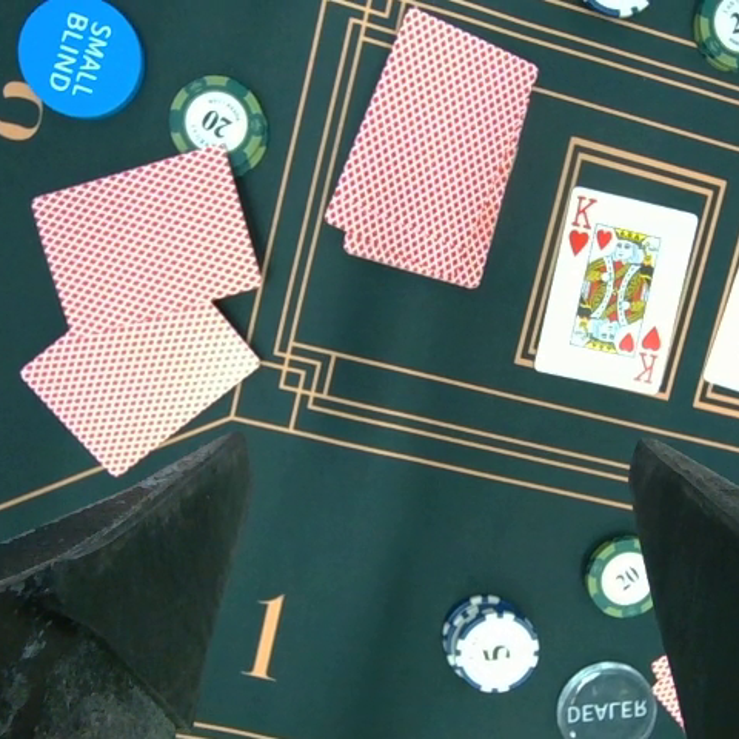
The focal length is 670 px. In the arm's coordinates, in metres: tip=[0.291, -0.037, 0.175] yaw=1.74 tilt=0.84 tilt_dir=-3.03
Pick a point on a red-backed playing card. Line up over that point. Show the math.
Red-backed playing card: at (431, 157)
Spot straight below the gripper: (414, 394)
Error right in the picture ~ 0.006 m
Error up in the picture ~ 0.107 m
Picture right, in the arm's axes = (cos(yaw), sin(yaw)) = (cos(1.74), sin(1.74)) = (-0.168, 0.986)
Picture up, in the arm's axes = (-sin(yaw), cos(yaw)) = (-0.986, -0.168)
Move = error right * picture right + error up * picture up = 0.006 * (-0.168, 0.986) + 0.107 * (-0.986, -0.168) = (-0.107, -0.012) m
Goal = tip + move = (0.291, -0.037) + (-0.107, -0.012) = (0.184, -0.049) m
Length of the move = sqrt((-0.107)**2 + (-0.012)**2) = 0.108 m
Lined up already (within 0.02 m)? 0.108 >= 0.02, so no
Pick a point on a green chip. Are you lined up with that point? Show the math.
Green chip: at (219, 119)
Spot straight below the gripper: (414, 394)
Error right in the picture ~ -0.087 m
Error up in the picture ~ 0.119 m
Picture right, in the arm's axes = (cos(yaw), sin(yaw)) = (cos(1.74), sin(1.74)) = (-0.168, 0.986)
Picture up, in the arm's axes = (-sin(yaw), cos(yaw)) = (-0.986, -0.168)
Move = error right * picture right + error up * picture up = -0.087 * (-0.168, 0.986) + 0.119 * (-0.986, -0.168) = (-0.103, -0.106) m
Goal = tip + move = (0.291, -0.037) + (-0.103, -0.106) = (0.188, -0.143) m
Length of the move = sqrt((-0.103)**2 + (-0.106)**2) = 0.148 m
Lined up (within 0.02 m)? 0.148 >= 0.02, so no
